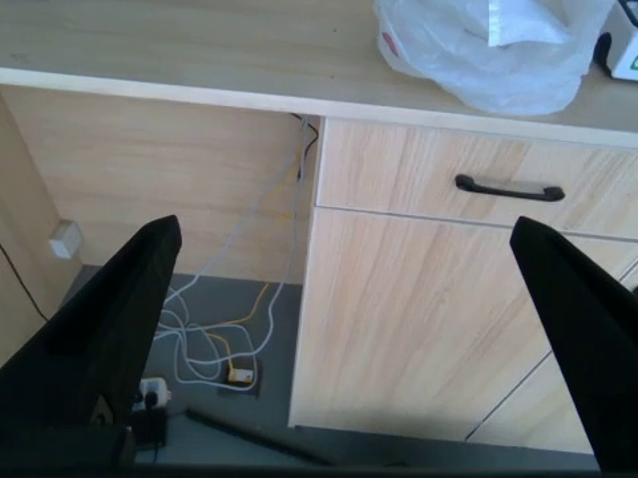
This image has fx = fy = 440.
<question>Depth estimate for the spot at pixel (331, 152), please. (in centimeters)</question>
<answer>47.7cm</answer>
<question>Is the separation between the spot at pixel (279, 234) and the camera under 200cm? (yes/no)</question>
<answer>yes</answer>
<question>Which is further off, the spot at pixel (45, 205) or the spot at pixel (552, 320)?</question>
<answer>the spot at pixel (45, 205)</answer>
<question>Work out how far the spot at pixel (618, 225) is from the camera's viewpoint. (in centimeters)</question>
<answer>53.5cm</answer>
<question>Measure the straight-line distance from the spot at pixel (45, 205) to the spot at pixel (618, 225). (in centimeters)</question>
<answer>124.5cm</answer>
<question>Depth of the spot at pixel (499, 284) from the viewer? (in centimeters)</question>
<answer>62.5cm</answer>
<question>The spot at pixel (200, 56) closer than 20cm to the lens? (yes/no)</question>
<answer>no</answer>
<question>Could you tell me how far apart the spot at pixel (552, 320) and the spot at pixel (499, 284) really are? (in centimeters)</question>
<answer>55.4cm</answer>
